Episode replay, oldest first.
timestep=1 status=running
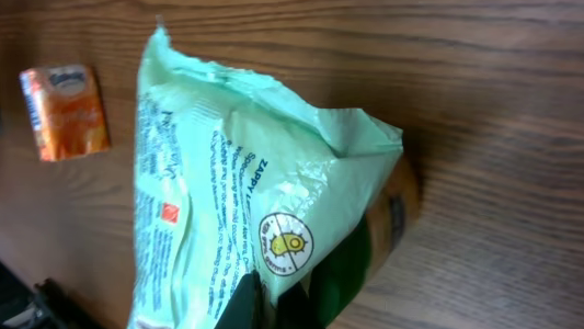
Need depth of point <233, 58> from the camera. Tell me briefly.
Roughly 21.2 cm from the viewpoint.
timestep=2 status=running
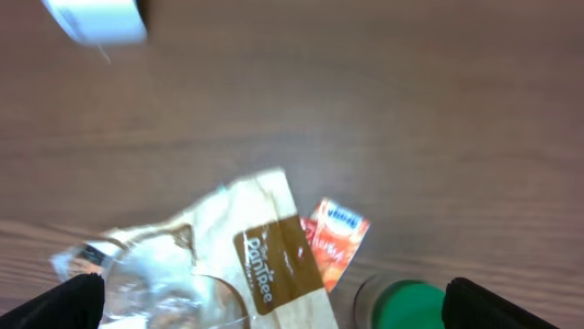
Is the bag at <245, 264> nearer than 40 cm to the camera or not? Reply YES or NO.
YES.
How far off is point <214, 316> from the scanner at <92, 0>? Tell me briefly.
About 32.0 cm apart.
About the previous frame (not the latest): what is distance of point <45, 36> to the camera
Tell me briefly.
I'd estimate 34.5 cm.
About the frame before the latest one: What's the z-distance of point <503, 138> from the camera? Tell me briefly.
Looks like 14.3 cm.
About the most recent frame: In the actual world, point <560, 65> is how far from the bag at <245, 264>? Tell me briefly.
Around 40.3 cm, point to point.
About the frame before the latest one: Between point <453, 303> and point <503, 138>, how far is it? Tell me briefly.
~8.0 cm
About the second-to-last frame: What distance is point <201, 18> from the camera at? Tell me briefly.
Looks like 21.9 cm.
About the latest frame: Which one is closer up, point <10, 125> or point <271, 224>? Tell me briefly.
Point <271, 224> is closest.
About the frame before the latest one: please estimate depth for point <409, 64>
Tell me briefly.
Around 15.7 cm.
